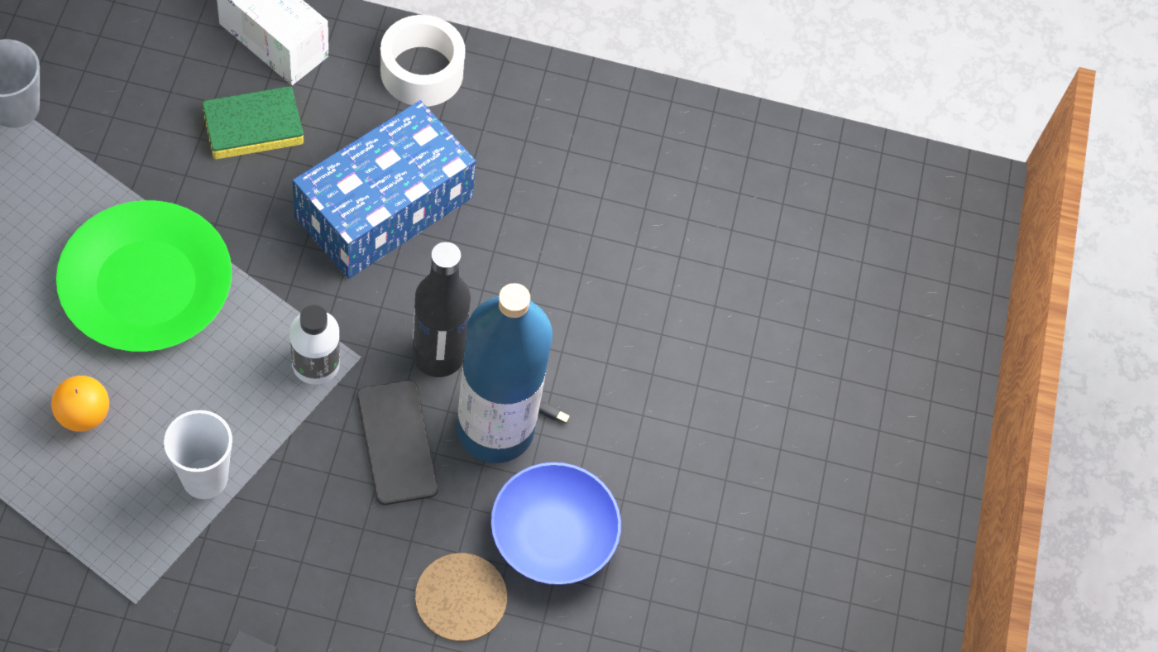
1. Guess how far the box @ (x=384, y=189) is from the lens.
2.23 metres
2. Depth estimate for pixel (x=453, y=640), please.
2.08 metres
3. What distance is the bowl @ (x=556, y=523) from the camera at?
2.15 metres
